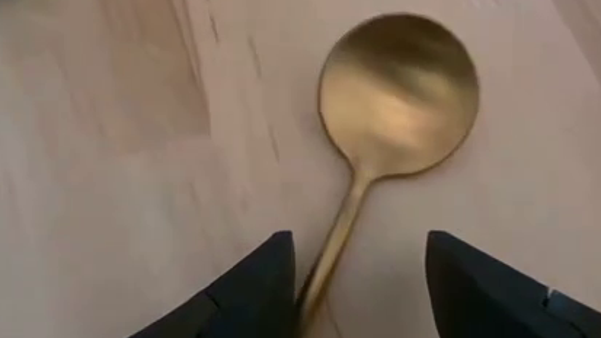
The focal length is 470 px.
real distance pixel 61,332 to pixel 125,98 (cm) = 6.3
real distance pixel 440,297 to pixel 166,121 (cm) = 8.6
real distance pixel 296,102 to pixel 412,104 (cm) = 3.3
